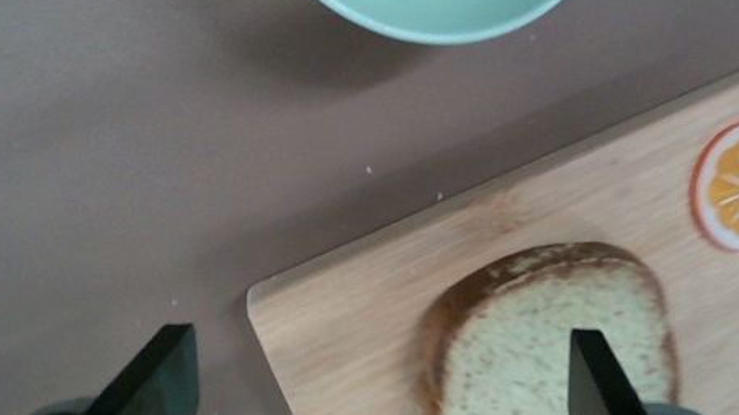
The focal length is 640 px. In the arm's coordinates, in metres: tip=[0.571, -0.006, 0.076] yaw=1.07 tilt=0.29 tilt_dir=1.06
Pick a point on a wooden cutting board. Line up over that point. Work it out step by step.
Wooden cutting board: at (334, 322)
Going straight down, the gripper lands at: (342, 253)
Error right in the picture: about -0.004 m
Error up in the picture: about -0.025 m
Picture right, in the arm's axes = (cos(yaw), sin(yaw)) = (cos(1.07), sin(1.07)) = (0.480, 0.877)
Picture up, in the arm's axes = (-sin(yaw), cos(yaw)) = (-0.877, 0.480)
Move = error right * picture right + error up * picture up = -0.004 * (0.480, 0.877) + (-0.025) * (-0.877, 0.480) = (0.020, -0.016) m
New position = tip + move = (0.571, -0.006) + (0.020, -0.016) = (0.591, -0.022) m
Distance to move = sqrt(0.020^2 + (-0.016)^2) = 0.026 m
Lined up before the move (within 0.02 m)? 0.026 >= 0.02, so no
